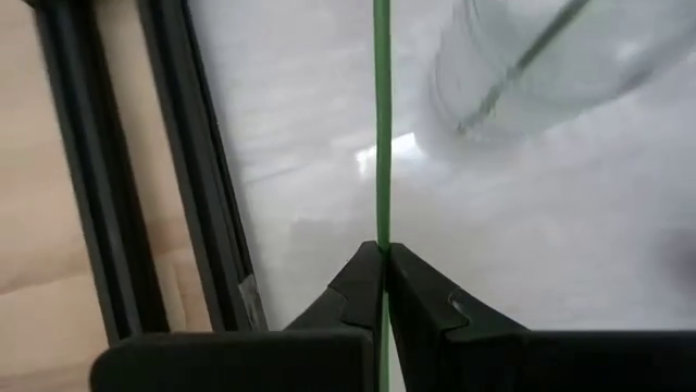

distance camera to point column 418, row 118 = 7.5 inches
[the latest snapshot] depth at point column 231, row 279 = 7.1 inches
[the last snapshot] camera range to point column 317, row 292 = 7.7 inches
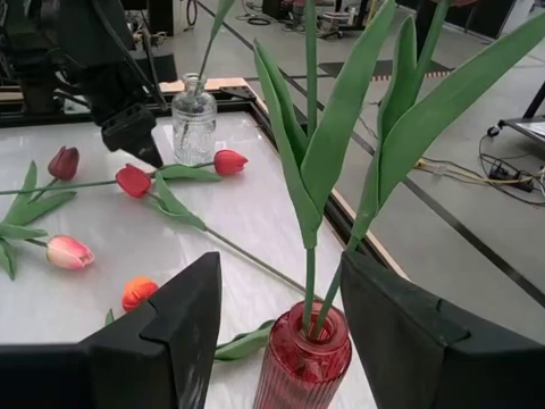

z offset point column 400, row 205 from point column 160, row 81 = 63.6 inches
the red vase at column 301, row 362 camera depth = 8.1 inches
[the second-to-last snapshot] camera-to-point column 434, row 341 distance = 2.4 inches
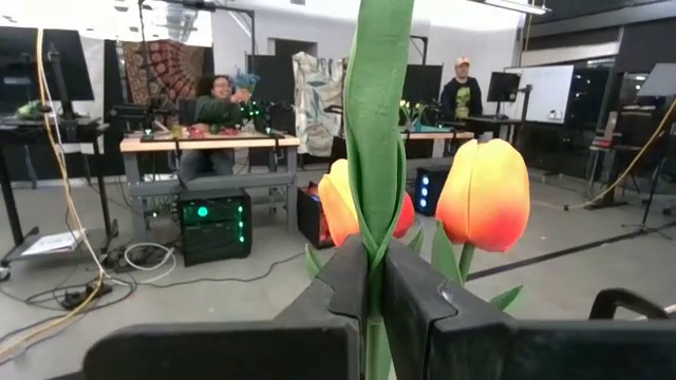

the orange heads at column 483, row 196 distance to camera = 4.9 inches
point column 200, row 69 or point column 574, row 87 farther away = point column 574, row 87
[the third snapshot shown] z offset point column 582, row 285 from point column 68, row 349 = 28.7 inches
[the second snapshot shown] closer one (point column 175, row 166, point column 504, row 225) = point column 175, row 166
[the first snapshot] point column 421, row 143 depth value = 7.5 inches
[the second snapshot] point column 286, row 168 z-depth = 6.2 inches
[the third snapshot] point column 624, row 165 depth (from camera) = 145.7 inches
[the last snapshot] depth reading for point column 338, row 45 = 175.4 inches
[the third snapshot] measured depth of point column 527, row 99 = 145.5 inches
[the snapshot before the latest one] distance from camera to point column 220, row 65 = 135.4 inches
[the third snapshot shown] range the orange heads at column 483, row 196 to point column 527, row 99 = 165.5 inches
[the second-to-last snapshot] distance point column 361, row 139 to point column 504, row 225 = 40.6 inches
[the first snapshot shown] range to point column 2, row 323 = 7.4 inches
